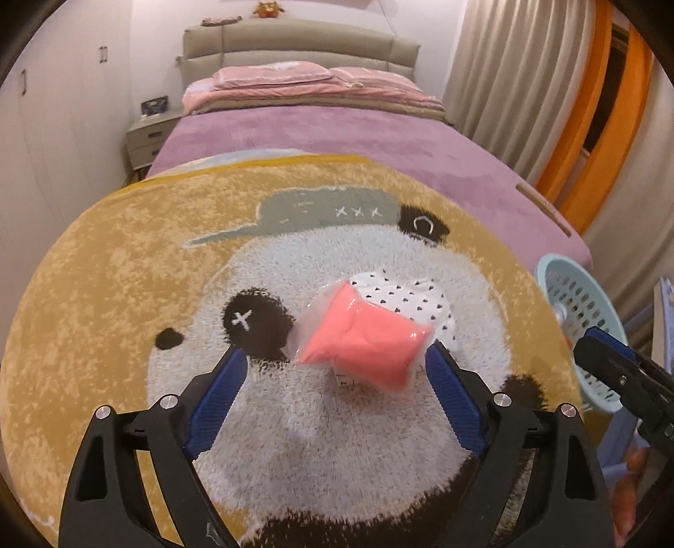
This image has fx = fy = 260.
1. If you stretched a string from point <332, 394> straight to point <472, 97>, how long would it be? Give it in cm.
Approx. 259.0 centimeters
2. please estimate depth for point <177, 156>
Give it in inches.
Approx. 27.1 inches
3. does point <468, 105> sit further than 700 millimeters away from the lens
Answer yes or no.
Yes
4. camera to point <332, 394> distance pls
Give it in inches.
Approx. 5.4 inches
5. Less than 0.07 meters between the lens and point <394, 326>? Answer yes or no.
No
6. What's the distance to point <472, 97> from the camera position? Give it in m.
Approx. 1.659 meters
